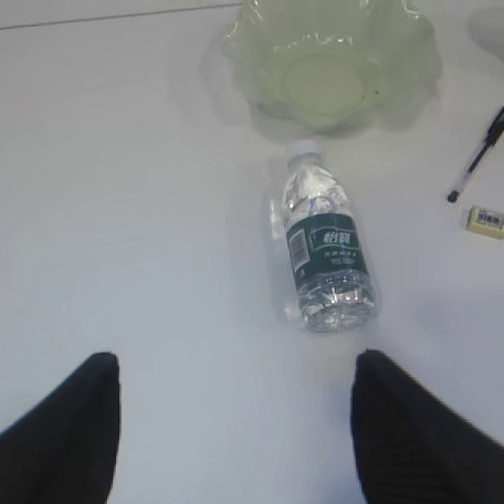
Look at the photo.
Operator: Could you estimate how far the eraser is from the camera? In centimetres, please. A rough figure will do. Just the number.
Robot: 50
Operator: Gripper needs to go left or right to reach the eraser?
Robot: right
